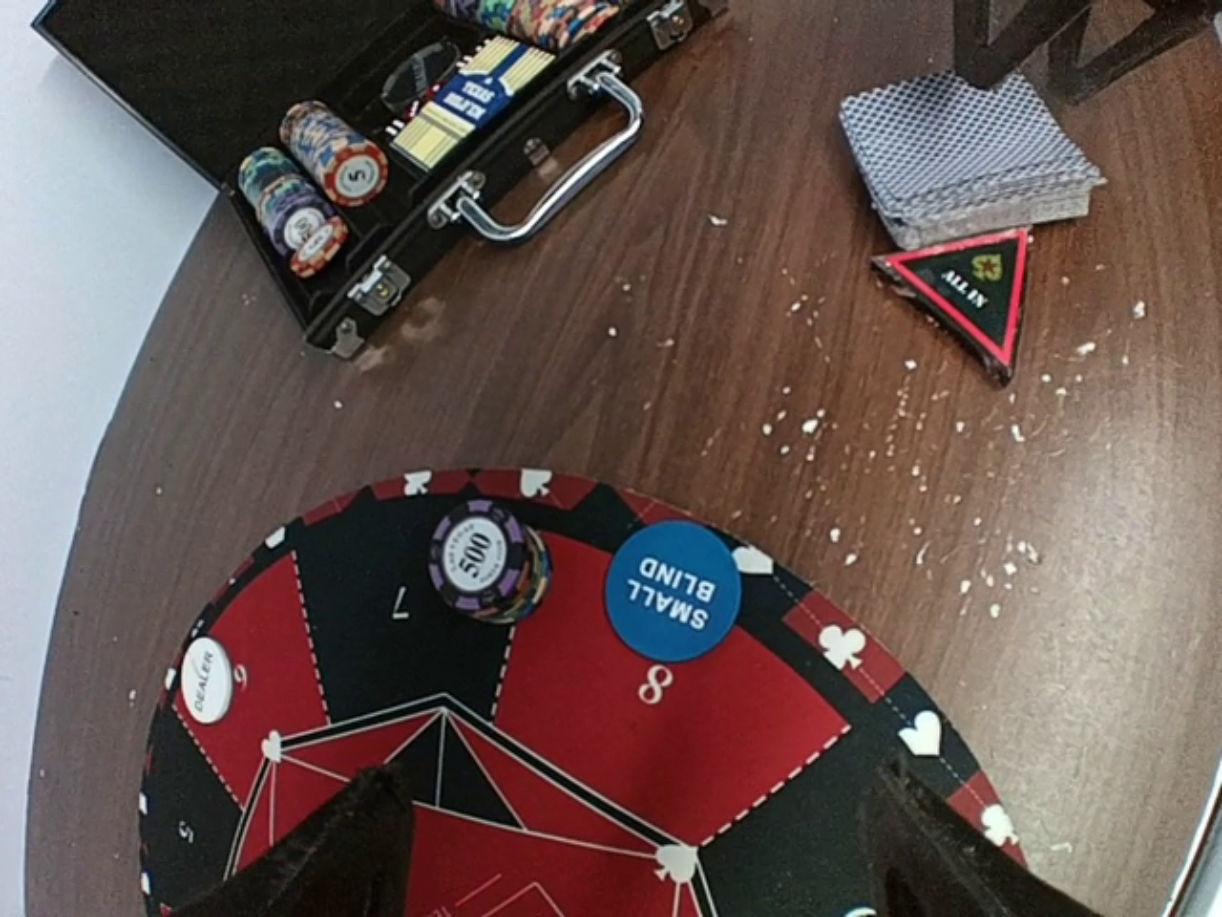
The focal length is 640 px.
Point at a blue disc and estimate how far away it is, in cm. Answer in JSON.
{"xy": [673, 577], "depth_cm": 21.9}
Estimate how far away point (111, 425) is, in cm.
40.8
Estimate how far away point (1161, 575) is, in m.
0.17
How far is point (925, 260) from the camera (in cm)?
21.4
